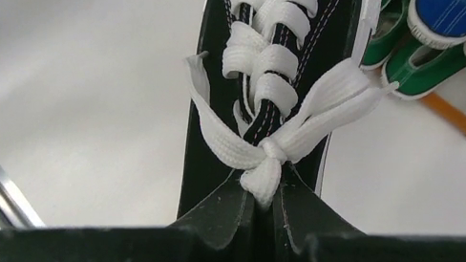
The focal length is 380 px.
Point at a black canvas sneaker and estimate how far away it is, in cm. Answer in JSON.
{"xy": [277, 77], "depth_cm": 12.9}
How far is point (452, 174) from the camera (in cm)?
49.7
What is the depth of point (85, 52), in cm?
53.6
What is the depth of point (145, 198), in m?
0.478
